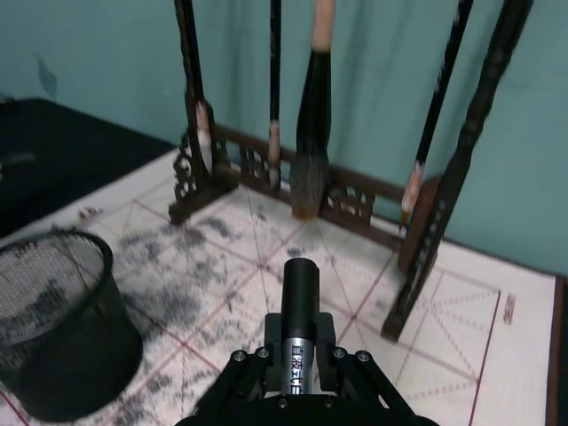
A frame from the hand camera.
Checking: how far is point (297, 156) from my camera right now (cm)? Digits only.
26.4
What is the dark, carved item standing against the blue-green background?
It is a wooden stand from which brushes are hanging.
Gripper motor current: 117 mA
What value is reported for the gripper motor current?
117 mA
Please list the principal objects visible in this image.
Brush stand, hanging brushes, mesh container, calligraphy practice mat, gripper holding a cylinder
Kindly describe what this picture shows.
A robotic gripper holds a dark cylindrical object above a stained, grid-marked surface, with a wooden stand of hanging brushes and a black mesh container nearby.
